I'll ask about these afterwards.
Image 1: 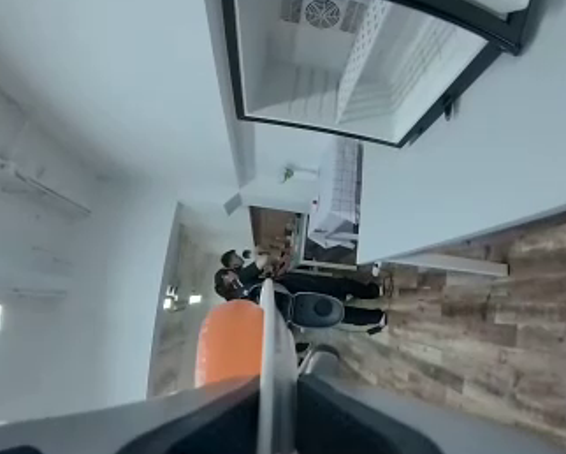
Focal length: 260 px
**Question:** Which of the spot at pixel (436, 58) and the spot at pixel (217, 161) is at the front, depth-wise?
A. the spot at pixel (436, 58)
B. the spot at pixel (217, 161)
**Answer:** A. the spot at pixel (436, 58)

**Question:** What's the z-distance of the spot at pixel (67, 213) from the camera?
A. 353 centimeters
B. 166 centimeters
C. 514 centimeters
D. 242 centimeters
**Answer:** D. 242 centimeters

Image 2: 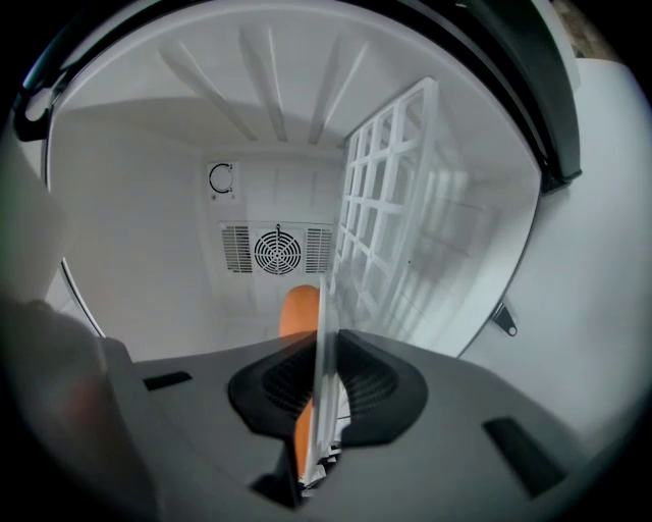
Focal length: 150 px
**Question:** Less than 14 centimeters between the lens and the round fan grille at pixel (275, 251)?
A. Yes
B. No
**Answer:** B. No

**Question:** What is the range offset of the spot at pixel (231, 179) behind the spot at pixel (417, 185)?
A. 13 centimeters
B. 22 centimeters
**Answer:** A. 13 centimeters

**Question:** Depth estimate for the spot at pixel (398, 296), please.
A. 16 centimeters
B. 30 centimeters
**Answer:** B. 30 centimeters

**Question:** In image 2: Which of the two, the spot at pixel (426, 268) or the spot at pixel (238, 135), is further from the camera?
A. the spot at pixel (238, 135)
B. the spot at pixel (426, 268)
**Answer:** B. the spot at pixel (426, 268)

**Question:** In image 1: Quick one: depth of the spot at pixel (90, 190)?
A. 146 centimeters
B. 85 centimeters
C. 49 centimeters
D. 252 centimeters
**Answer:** D. 252 centimeters

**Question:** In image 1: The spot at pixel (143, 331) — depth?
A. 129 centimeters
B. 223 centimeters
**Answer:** B. 223 centimeters

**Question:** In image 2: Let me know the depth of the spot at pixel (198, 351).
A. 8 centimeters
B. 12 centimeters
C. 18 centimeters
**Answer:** C. 18 centimeters

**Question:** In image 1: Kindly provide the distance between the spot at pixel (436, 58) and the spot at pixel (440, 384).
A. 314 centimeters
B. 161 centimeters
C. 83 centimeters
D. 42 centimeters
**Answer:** B. 161 centimeters

